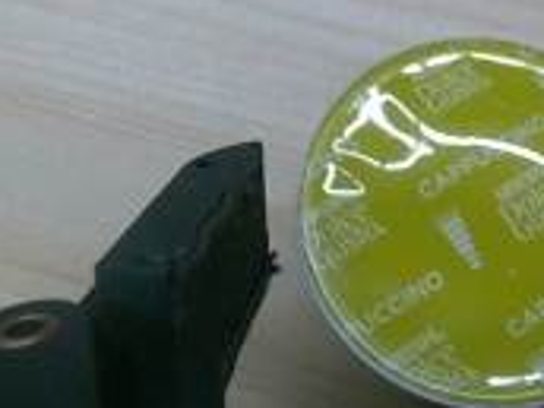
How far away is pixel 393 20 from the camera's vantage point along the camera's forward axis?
14.3 centimetres

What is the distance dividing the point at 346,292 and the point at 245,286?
14 millimetres

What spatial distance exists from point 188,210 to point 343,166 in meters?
0.022

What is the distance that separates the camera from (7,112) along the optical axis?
0.148m

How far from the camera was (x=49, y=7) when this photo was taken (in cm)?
15.4

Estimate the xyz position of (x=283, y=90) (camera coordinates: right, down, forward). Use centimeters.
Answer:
(0.3, -2.3, 14.2)

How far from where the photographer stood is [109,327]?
7.1 centimetres

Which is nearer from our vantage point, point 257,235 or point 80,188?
point 257,235

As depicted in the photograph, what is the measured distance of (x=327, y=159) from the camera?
3.42 inches

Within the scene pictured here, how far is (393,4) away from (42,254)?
0.278 ft

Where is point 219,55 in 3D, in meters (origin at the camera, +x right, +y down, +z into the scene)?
(-0.010, -0.031, 0.146)

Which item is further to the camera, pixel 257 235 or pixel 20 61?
pixel 20 61

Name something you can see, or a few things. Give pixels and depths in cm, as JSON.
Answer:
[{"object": "yellow-green cappuccino capsule", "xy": [485, 222], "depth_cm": 9.2}]

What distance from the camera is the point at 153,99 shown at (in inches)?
5.69

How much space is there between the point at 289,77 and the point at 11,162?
0.183 ft

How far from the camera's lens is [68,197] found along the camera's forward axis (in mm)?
140

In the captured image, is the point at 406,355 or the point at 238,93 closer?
the point at 406,355

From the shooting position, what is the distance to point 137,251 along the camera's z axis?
7.2 cm
